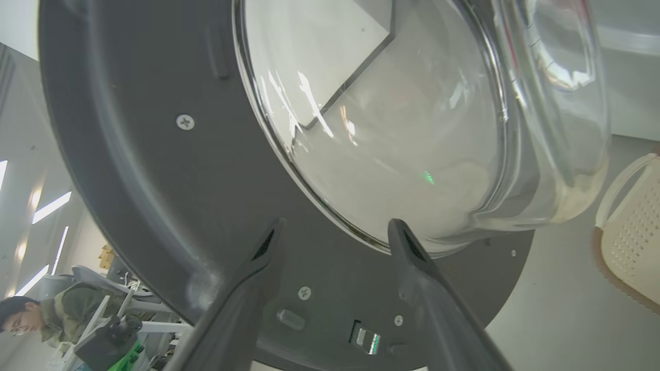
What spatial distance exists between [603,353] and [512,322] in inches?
5.84

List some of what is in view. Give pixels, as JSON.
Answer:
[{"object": "person", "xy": [31, 319]}]

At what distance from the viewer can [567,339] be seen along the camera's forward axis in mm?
416

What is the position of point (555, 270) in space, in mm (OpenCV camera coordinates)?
(448, 129, 482)

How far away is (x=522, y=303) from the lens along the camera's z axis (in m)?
0.508

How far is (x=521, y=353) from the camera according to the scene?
0.466m

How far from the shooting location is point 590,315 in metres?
0.405

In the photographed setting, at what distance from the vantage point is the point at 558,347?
0.423 meters

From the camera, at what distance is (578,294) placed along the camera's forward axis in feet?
1.420

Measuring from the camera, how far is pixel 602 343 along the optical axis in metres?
0.375

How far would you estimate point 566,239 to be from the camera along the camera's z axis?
19.20 inches

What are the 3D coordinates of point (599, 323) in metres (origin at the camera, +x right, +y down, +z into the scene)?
(0.448, 0.197, 0.389)
